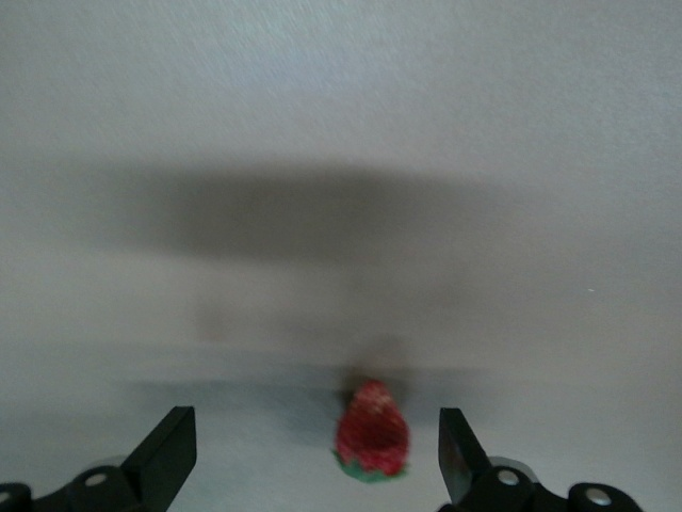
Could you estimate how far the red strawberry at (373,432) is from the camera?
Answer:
6.1in or so.
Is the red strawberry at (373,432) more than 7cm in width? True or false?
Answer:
false
